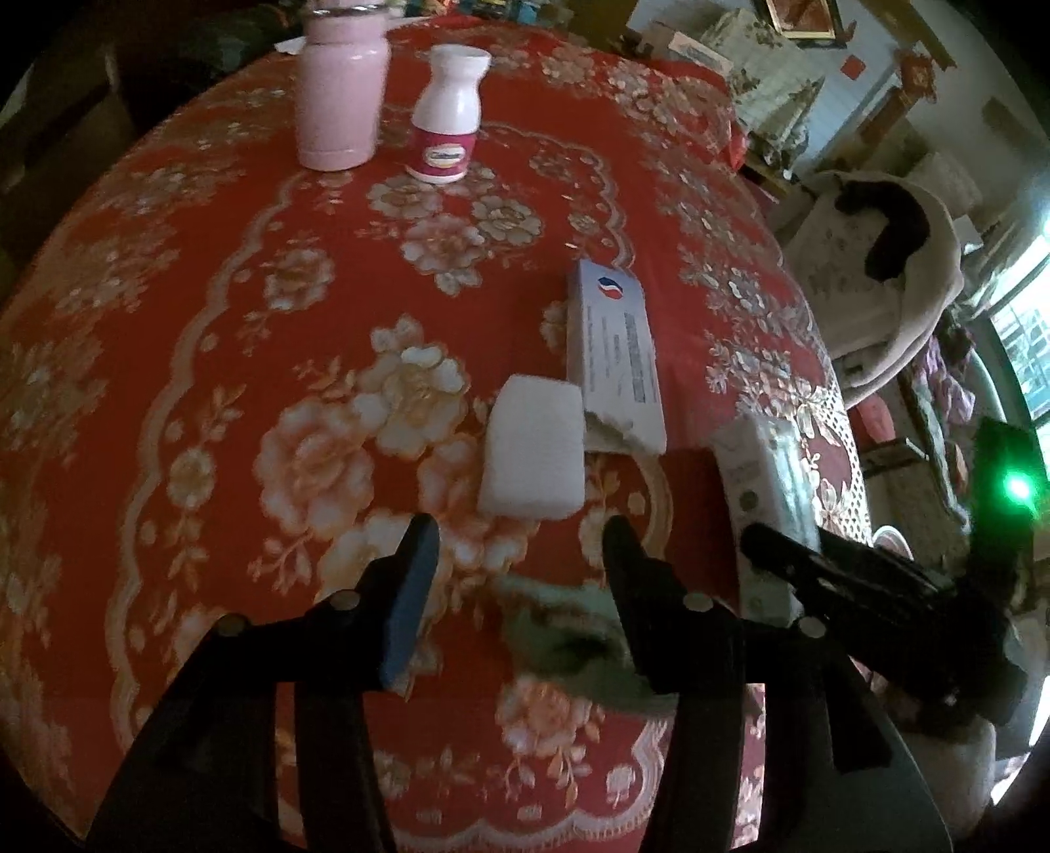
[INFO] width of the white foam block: 1.6 inches
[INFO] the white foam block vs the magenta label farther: the magenta label
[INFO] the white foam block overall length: 2.4 inches
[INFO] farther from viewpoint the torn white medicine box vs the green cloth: the torn white medicine box
